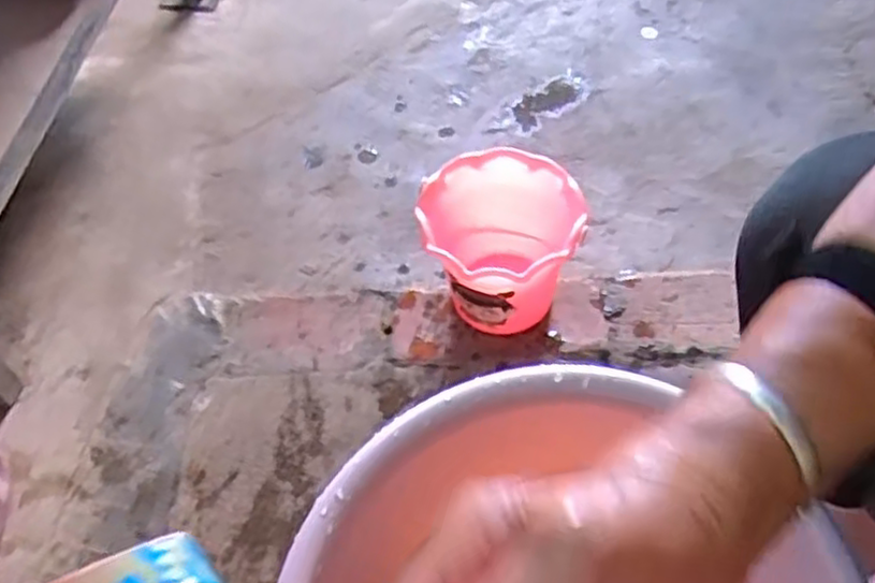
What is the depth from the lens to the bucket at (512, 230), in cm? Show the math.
Edges: (501, 147), (501, 335)
Real span parallel to the image plane: about 20.1 cm
Span in the image = 335 - 147 = 188 px
Focal length: about 760 px
Depth = focal length * real span / span in the image = 760 * 20.1 / 188 = 81.3 cm
